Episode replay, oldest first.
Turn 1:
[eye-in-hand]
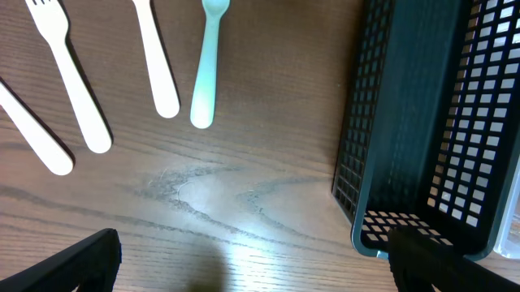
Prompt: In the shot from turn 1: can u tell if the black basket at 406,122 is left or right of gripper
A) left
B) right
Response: B)

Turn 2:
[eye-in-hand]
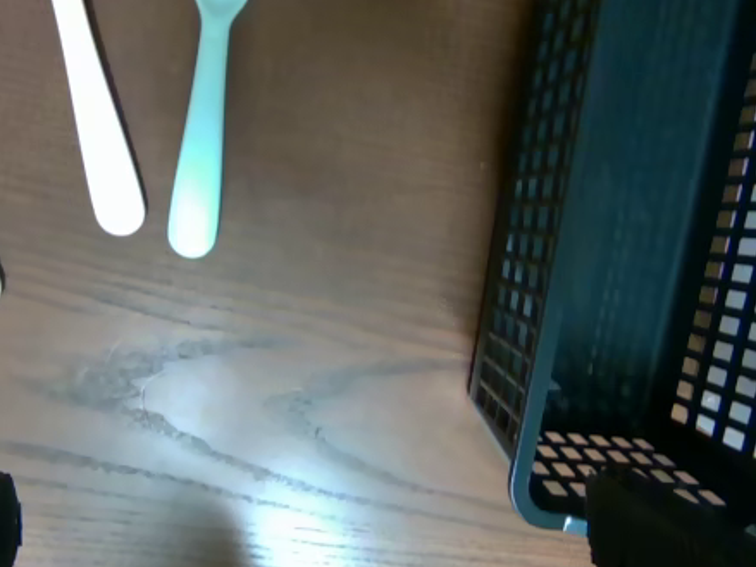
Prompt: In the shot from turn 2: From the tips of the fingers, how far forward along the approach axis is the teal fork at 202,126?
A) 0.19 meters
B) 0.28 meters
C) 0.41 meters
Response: A)

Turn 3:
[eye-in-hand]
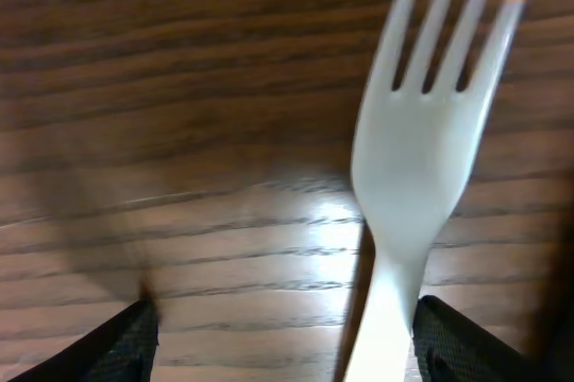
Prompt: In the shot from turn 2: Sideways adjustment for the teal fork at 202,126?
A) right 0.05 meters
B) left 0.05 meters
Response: B)

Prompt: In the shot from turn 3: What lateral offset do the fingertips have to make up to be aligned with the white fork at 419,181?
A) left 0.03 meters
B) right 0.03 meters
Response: B)

